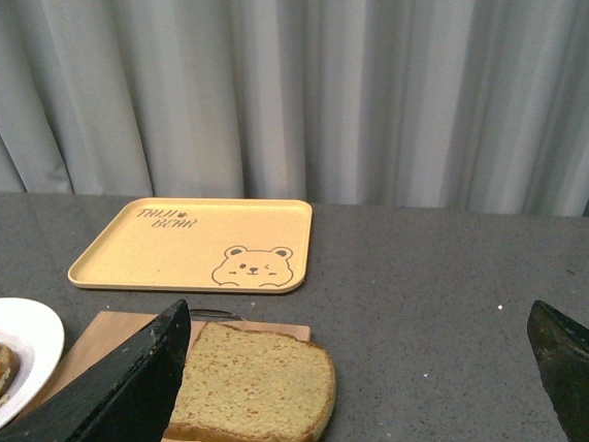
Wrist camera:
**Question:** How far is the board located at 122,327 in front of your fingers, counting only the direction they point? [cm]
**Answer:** 25.1cm.

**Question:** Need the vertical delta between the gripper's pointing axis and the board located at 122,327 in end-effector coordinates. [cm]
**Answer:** 25.8cm down.

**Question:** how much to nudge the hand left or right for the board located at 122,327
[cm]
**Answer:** 22.3cm left.

